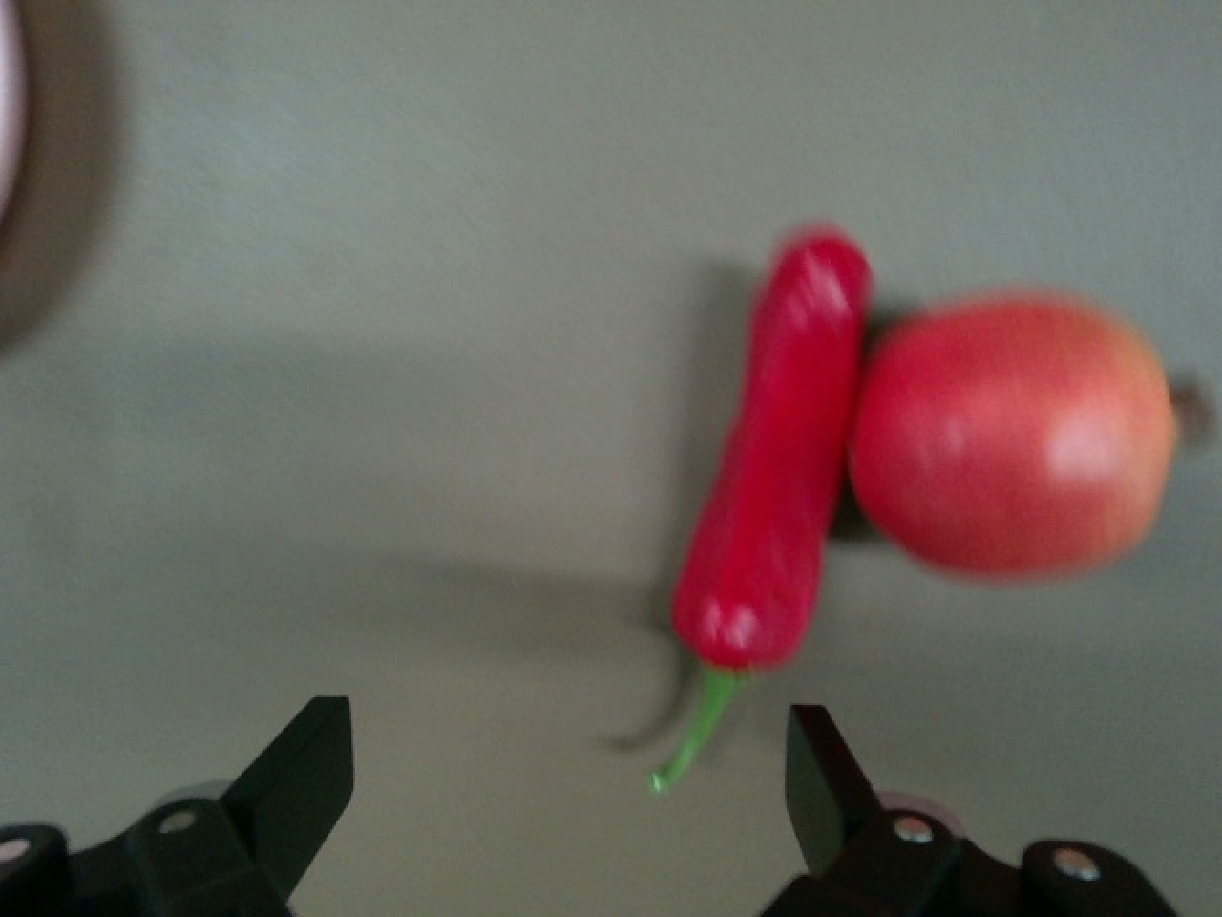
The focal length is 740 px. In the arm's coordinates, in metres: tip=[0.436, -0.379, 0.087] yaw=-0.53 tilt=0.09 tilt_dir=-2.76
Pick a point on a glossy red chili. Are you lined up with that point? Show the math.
Glossy red chili: at (749, 581)
Spot straight below the gripper: (601, 605)
Error right in the image ~ 0.046 m
Error up in the image ~ 0.020 m
Image right, in the arm's axes = (cos(yaw), sin(yaw)) = (cos(-0.53), sin(-0.53)) = (0.863, -0.506)
Image up, in the arm's axes = (-sin(yaw), cos(yaw)) = (0.506, 0.863)
Move = error right * image right + error up * image up = 0.046 * (0.863, -0.506) + 0.020 * (0.506, 0.863) = (0.050, -0.006) m
Goal = tip + move = (0.436, -0.379) + (0.050, -0.006) = (0.486, -0.385) m
Distance to move = sqrt(0.050**2 + (-0.006)**2) = 0.050 m
Lined up (within 0.02 m)? 0.050 >= 0.02, so no
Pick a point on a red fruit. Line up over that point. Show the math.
Red fruit: at (1012, 444)
Spot straight below the gripper: (601, 605)
Error right in the image ~ 0.102 m
Error up in the image ~ 0.064 m
Image right, in the arm's axes = (cos(yaw), sin(yaw)) = (cos(-0.53), sin(-0.53)) = (0.863, -0.506)
Image up, in the arm's axes = (-sin(yaw), cos(yaw)) = (0.506, 0.863)
Move = error right * image right + error up * image up = 0.102 * (0.863, -0.506) + 0.064 * (0.506, 0.863) = (0.120, 0.004) m
Goal = tip + move = (0.436, -0.379) + (0.120, 0.004) = (0.556, -0.375) m
Distance to move = sqrt(0.120**2 + 0.004**2) = 0.120 m
Lined up to begin with (within 0.02 m)? 0.120 >= 0.02, so no
